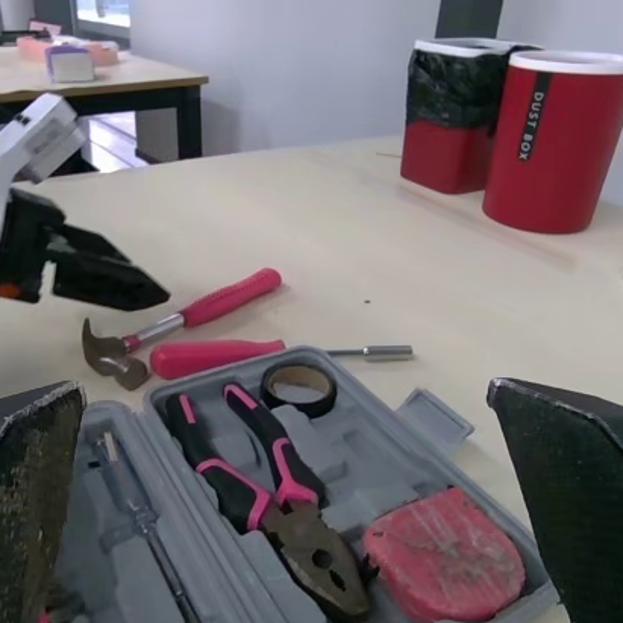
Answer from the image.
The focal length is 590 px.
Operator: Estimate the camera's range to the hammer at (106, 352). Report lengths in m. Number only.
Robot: 0.39
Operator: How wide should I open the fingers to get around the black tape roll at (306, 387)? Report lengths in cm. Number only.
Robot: 4
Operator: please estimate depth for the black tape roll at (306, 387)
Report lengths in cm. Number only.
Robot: 35
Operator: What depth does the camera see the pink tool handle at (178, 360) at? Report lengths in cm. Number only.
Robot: 37
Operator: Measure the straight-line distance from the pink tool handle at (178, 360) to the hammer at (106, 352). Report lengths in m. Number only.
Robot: 0.05
